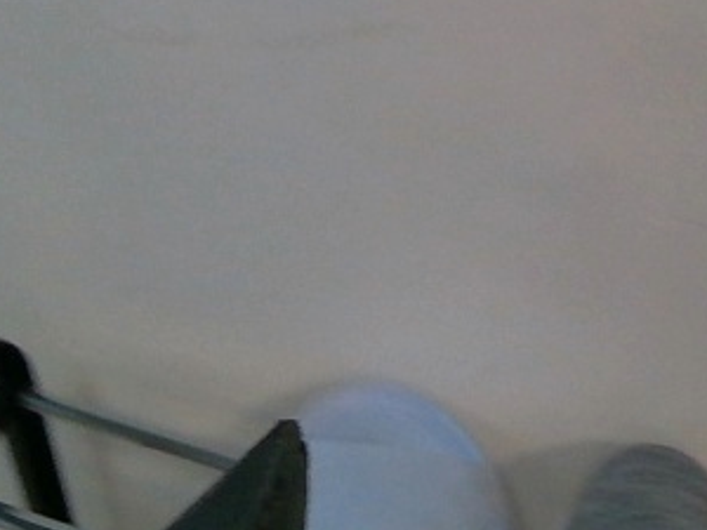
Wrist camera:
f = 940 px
camera range to the pale wall at pixel column 496, row 22 (cm): 30
pixel column 366, row 420 distance from viewpoint (cm): 41
Euclidean pixel column 474, row 347–the pale wall at pixel column 496, row 22 (cm): 14
estimated depth of pixel column 477, row 114 (cm): 32
measured depth of pixel column 10, row 512 (cm): 44
